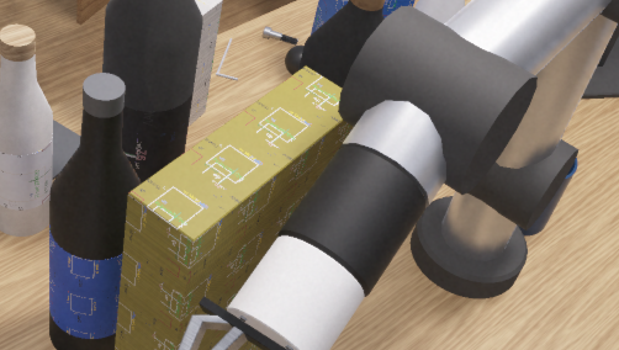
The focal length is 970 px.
How far is it from the bottle seen at (154,56) over to the surface at (493,11)? Answer: Around 31.9 cm, point to point.
Report the depth value at the bottle seen at (154,56). Answer: That's 84.6 cm.
is the surface at (6,195) further away than 47 cm from cam
True or false? Answer: true
